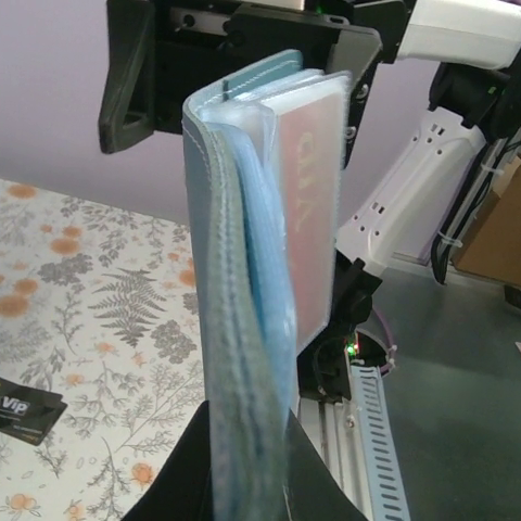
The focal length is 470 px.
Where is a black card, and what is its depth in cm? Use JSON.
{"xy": [20, 409], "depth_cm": 46.7}
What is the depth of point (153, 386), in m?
0.530
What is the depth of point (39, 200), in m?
0.785
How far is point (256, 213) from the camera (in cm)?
8.7
